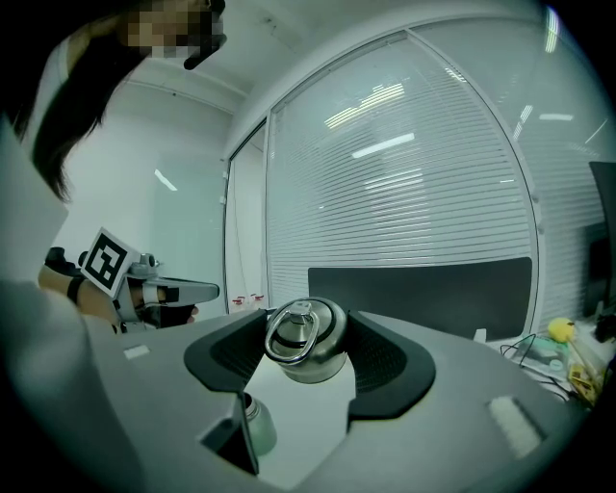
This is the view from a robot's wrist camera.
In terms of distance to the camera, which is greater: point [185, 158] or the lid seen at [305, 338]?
point [185, 158]
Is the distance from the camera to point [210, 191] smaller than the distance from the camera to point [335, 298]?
No.
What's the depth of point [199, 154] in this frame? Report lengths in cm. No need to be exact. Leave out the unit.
135
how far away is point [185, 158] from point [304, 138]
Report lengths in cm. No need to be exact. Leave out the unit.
150
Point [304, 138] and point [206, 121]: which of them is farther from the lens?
point [206, 121]
